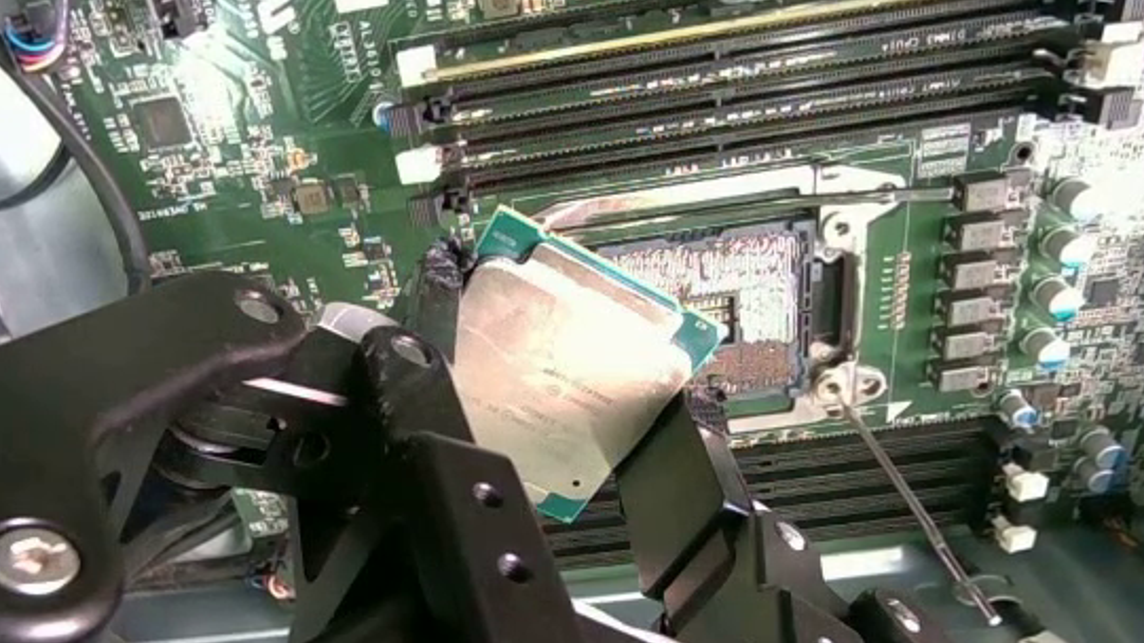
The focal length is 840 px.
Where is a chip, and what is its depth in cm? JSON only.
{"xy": [161, 119], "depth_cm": 19.5}
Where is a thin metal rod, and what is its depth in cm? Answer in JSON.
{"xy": [942, 550], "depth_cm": 25.6}
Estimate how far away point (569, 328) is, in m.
0.139
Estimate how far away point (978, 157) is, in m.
0.197
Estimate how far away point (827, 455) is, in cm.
24.6
